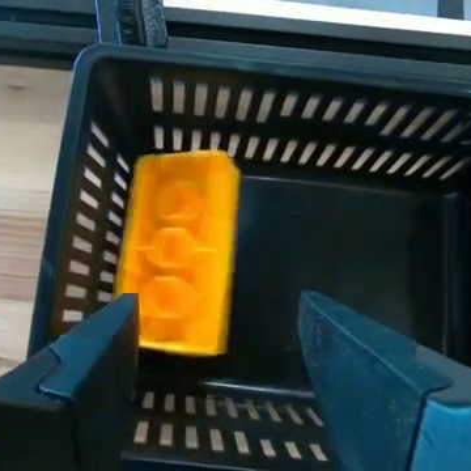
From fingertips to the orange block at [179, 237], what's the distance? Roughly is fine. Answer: The gap from the gripper tips to the orange block at [179, 237] is around 41 mm.
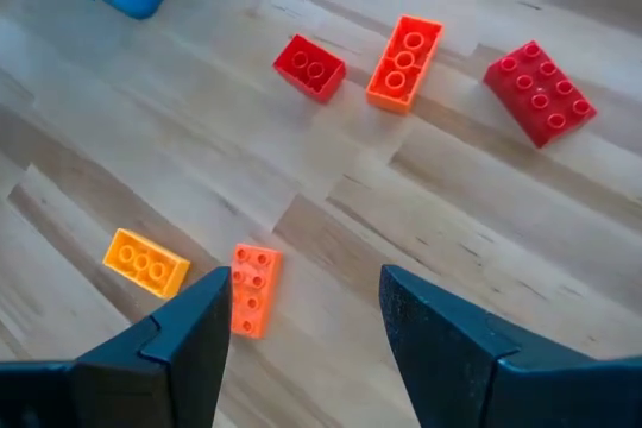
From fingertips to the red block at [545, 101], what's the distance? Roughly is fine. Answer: The gap from the gripper tips to the red block at [545, 101] is around 232 mm.
